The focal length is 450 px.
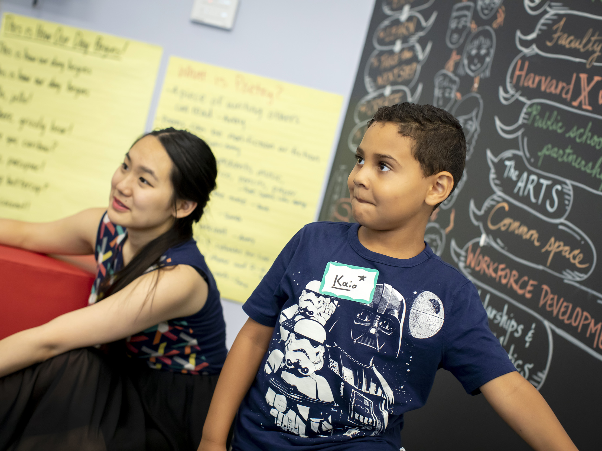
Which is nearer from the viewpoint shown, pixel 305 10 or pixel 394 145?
pixel 394 145

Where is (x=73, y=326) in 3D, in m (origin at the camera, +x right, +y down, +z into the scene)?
(-0.52, 0.23, 1.01)

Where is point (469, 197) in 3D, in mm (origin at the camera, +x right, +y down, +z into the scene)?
(586, -98, 1568)

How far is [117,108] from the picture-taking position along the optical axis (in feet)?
7.16

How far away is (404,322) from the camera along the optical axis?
791mm

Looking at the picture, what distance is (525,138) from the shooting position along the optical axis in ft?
4.58

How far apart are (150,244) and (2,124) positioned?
1536 mm

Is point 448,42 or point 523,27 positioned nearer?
point 523,27

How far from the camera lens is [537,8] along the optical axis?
4.76 ft

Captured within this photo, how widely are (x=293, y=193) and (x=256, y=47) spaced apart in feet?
2.38

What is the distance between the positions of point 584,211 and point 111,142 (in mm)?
1989

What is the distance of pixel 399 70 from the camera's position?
198 centimetres

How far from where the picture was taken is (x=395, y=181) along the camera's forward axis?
30.7 inches

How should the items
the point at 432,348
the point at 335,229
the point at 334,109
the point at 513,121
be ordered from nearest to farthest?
the point at 432,348, the point at 335,229, the point at 513,121, the point at 334,109

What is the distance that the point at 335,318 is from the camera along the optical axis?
82 cm

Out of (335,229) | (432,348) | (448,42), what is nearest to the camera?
(432,348)

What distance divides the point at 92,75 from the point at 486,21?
5.85ft

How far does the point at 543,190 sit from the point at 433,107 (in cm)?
67

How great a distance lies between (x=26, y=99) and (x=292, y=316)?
6.72 feet

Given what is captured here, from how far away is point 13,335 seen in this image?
38.4 inches

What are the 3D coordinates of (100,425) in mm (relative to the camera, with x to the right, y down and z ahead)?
(-441, 441, 978)

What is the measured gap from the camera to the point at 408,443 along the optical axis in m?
1.56

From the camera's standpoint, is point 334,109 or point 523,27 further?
point 334,109
